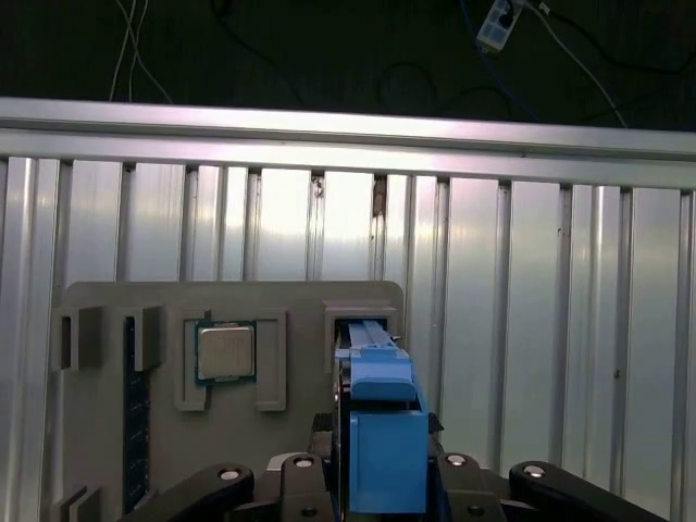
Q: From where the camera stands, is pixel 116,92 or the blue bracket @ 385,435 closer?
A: blue bracket @ 385,435
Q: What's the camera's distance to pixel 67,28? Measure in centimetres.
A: 111.5
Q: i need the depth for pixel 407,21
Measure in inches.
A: 44.0
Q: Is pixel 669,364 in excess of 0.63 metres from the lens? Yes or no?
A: No.
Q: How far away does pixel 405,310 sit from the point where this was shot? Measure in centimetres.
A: 27.5
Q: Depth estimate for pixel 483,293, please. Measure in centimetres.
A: 27.6
